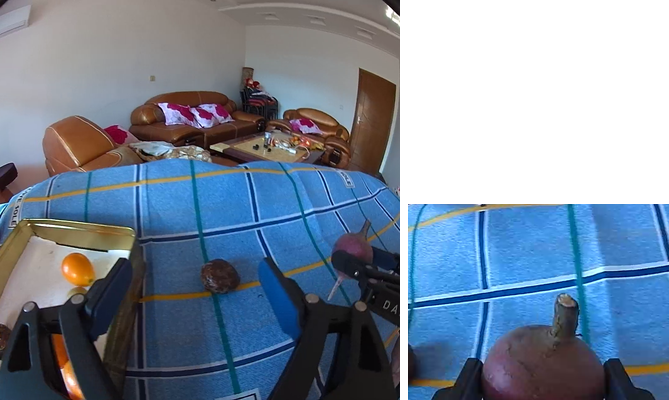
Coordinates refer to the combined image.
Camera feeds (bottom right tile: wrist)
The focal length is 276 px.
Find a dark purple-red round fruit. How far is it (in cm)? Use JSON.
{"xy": [543, 397], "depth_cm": 9.0}
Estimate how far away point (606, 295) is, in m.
0.201
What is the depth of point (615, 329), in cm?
18.9
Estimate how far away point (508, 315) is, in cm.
21.6
